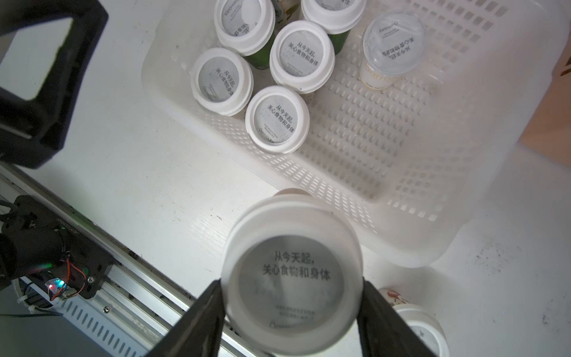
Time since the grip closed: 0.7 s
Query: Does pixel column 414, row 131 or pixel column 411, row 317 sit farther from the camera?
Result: Pixel column 414, row 131
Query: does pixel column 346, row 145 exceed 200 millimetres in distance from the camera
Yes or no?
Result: Yes
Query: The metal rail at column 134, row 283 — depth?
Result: 315 millimetres
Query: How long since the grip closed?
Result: 0.7 s
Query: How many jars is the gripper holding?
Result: The gripper is holding one jar.
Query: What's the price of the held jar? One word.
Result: Unknown
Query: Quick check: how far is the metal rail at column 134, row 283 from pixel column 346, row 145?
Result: 383 millimetres
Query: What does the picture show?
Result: A black gripper holds a white-lidded jar over a white surface, beside a white perforated basket with more jars in it.
